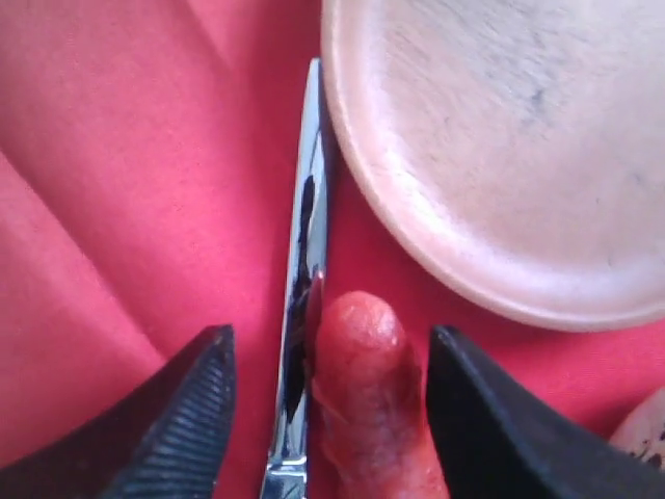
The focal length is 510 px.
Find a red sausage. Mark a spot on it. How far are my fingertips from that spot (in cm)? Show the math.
Where the fingertips would meet: at (337, 362), depth ≈ 12.0 cm
Red sausage: at (366, 384), depth ≈ 11.6 cm
Ahead = object depth − fingertip depth = 11.6 − 12.0 = -0.4 cm
Right of the fingertips ≈ 0.6 cm
Down from the fingertips ≈ 0.4 cm
Straight-line distance = √(ahead² + right² + down²) = √((-0.4)² + 0.6² + 0.4²) = 0.8 cm
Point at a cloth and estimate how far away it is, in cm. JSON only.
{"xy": [151, 111], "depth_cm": 13.0}
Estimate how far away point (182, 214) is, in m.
0.13
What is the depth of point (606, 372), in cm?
15.7
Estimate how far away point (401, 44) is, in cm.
13.5
